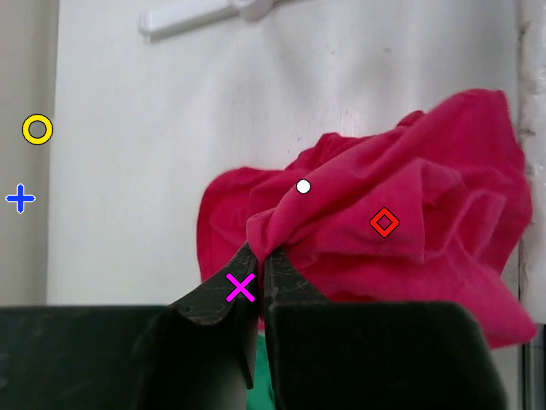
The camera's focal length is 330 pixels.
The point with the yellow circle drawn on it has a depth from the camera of 60.3 cm.
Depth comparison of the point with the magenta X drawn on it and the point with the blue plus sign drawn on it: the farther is the point with the blue plus sign drawn on it.
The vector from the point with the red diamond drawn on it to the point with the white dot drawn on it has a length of 4.4 cm.
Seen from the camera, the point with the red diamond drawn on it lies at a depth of 15.2 cm.
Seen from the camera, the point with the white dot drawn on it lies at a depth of 13.6 cm.
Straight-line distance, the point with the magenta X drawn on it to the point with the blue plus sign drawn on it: 65.7 cm.
